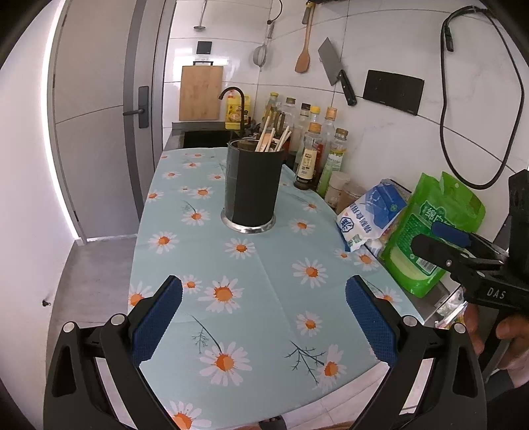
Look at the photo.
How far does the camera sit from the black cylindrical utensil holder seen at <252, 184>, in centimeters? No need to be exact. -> Looks like 36 cm.
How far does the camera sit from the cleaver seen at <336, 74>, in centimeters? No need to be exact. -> Looks like 48 cm.
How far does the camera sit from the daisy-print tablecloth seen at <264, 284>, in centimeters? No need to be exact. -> Looks like 31 cm.
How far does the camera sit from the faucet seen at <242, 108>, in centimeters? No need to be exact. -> Looks like 105 cm.
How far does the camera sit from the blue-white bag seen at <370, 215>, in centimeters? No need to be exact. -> Looks like 41 cm.
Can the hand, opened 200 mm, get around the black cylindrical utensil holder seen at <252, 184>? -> Yes.
